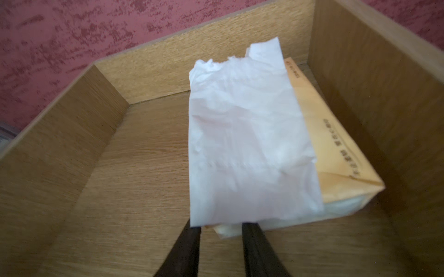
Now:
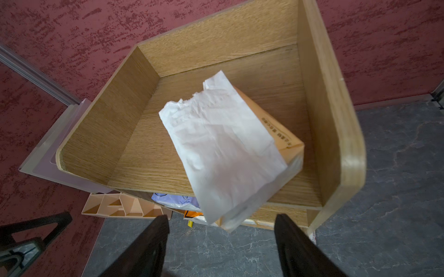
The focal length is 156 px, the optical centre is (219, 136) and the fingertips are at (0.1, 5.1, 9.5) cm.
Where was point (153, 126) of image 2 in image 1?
[114, 180]
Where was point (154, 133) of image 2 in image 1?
[115, 193]
